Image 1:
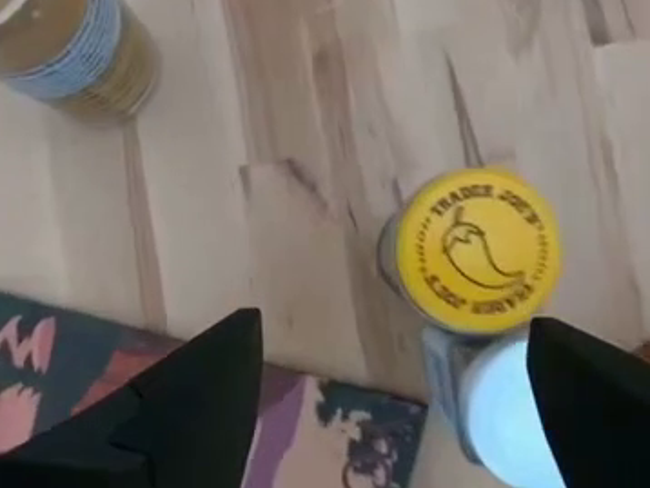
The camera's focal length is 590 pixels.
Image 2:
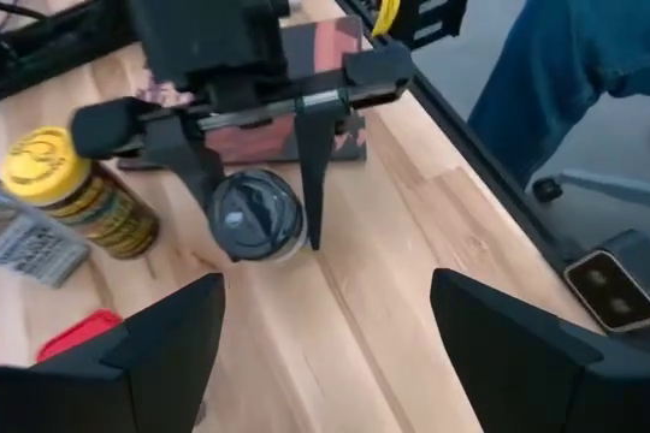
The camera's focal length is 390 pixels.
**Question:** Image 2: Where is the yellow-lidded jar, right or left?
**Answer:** Left.

